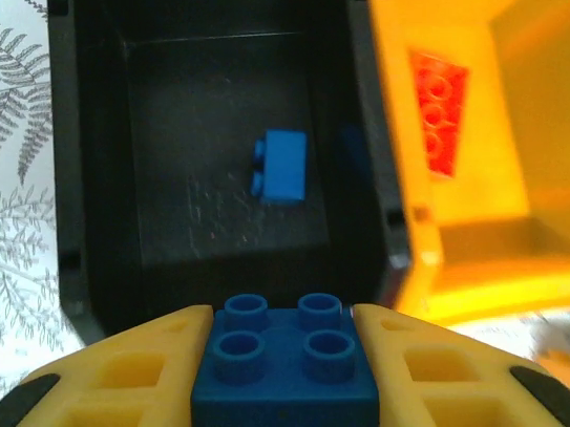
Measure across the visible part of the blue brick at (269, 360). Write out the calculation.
Actual size: about 3.0 cm
Edge pixels: (202, 360), (366, 360)
Size in pixels = 366 - 202 = 164 px
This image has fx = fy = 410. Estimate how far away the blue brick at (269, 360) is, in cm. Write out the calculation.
Depth = focal length * actual size / size in pixels = 410 * 3.0 / 164 = 7.5 cm
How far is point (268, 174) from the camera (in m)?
0.189
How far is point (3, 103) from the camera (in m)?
0.213
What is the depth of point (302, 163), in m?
0.192
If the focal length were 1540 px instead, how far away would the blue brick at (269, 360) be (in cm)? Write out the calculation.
Depth = focal length * actual size / size in pixels = 1540 * 3.0 / 164 = 28.2 cm
